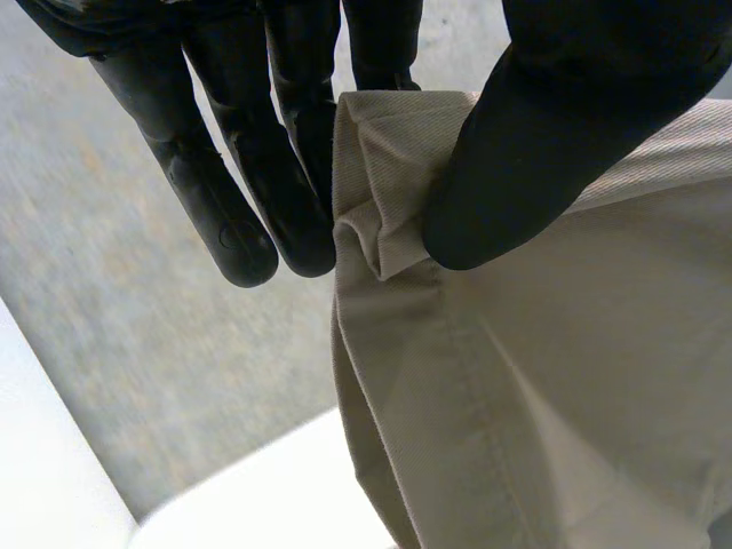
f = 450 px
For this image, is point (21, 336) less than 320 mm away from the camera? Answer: no
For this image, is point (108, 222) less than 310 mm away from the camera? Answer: no
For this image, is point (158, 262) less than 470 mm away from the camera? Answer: no
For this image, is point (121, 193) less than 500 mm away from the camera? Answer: no
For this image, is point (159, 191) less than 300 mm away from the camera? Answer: no
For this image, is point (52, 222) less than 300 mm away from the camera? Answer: no
